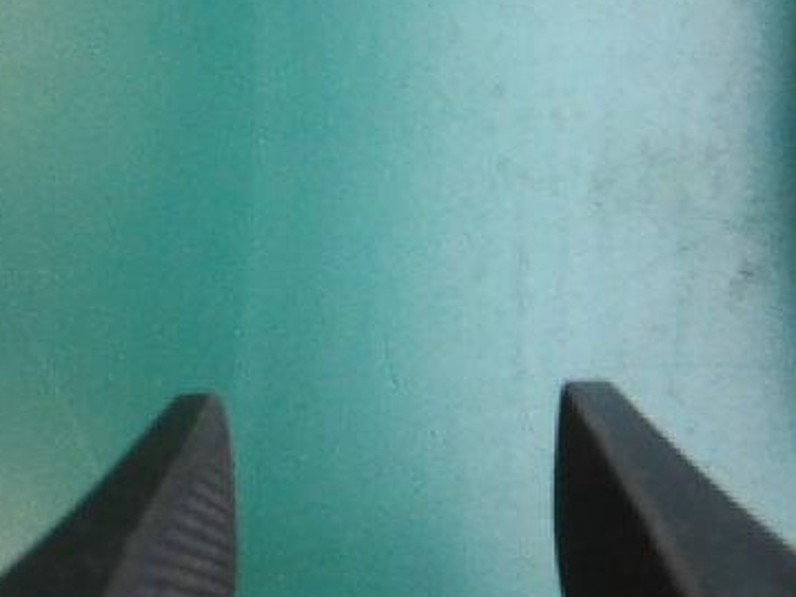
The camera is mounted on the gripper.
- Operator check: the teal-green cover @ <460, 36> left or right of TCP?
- right
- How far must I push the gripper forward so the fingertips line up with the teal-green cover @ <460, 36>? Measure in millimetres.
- ~199 millimetres
